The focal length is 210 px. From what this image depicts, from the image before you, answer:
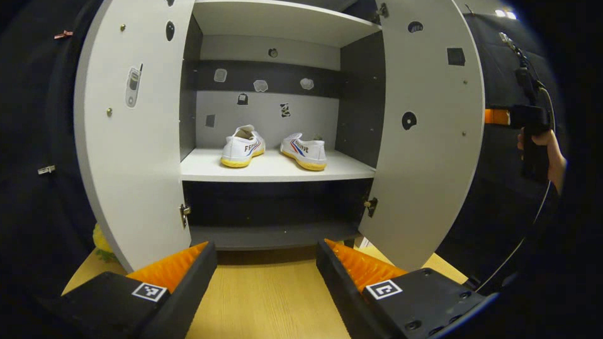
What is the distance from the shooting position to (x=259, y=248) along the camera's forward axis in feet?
1.41

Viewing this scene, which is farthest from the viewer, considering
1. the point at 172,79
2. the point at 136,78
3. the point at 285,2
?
the point at 285,2

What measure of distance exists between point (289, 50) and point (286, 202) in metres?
0.58

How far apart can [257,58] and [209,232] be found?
610 millimetres

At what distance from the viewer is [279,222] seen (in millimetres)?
540

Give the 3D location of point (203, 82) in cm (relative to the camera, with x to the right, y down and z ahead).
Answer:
(-30.2, -31.2, 52.5)

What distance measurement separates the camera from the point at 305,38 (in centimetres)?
53.8

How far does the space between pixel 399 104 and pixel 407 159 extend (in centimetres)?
13.9

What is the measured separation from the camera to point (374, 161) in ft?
1.65

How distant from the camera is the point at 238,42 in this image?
512 millimetres

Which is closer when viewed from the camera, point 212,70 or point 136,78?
point 136,78

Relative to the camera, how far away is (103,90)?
0.10 m

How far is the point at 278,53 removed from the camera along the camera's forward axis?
1.836 feet

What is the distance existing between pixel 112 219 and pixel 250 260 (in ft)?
1.48

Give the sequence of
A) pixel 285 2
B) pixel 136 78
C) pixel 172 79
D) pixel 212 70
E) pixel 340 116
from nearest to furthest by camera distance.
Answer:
pixel 136 78 → pixel 172 79 → pixel 285 2 → pixel 212 70 → pixel 340 116

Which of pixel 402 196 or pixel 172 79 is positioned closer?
pixel 172 79

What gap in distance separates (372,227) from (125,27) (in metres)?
0.61

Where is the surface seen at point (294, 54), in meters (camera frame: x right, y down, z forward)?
(-0.005, -0.436, 0.574)

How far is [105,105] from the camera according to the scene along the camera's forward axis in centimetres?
10.7

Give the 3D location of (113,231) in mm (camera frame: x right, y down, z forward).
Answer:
(-185, 83, 129)

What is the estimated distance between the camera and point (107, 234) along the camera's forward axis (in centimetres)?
12.4

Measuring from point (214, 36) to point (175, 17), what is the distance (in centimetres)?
35.5
